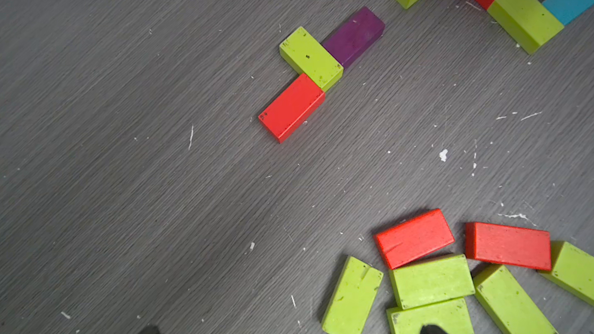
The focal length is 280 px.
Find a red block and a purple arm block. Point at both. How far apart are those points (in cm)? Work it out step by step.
Red block: pixel (424, 234), depth ~ 22.9 cm
Purple arm block: pixel (360, 30), depth ~ 26.9 cm
Gap across the image ~ 18.3 cm
Depth gap = 26.9 - 22.9 = 4.0 cm
Straight-line distance = sqrt(gap across the image**2 + depth gap**2) = sqrt(18.3**2 + 4.0**2) = 18.7 cm
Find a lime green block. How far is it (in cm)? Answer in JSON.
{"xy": [582, 274], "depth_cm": 21.7}
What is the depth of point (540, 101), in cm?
25.9
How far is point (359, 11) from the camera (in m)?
0.272
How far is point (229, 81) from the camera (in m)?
0.282
